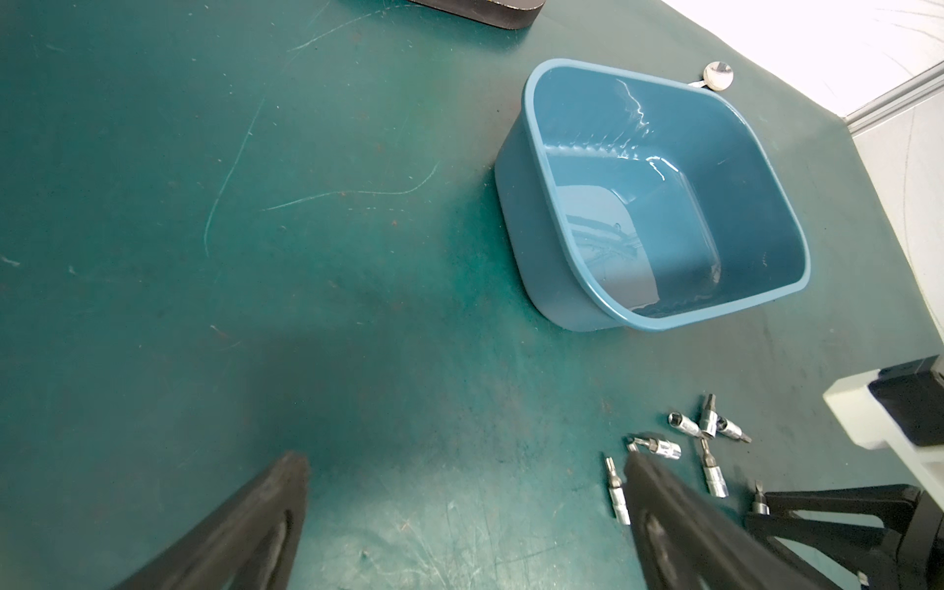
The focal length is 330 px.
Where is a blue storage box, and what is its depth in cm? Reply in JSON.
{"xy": [657, 234], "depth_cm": 27.9}
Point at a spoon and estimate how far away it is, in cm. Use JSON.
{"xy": [719, 74], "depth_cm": 41.3}
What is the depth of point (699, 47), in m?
0.425
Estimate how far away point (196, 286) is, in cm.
15.0
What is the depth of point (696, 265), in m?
0.286
